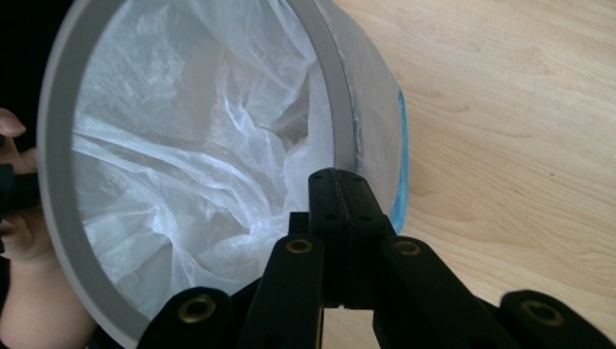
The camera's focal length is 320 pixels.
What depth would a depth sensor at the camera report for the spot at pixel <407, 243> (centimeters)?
I'd say 7.6 cm.
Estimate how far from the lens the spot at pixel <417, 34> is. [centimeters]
Around 35.4 cm.
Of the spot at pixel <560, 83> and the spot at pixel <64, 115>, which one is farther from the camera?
My answer is the spot at pixel <560, 83>.
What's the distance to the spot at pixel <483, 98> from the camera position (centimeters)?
It's 33.1 cm away.
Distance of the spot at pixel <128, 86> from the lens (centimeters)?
It's about 21.5 cm away.
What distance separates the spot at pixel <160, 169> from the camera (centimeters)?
Estimated at 23.4 cm.
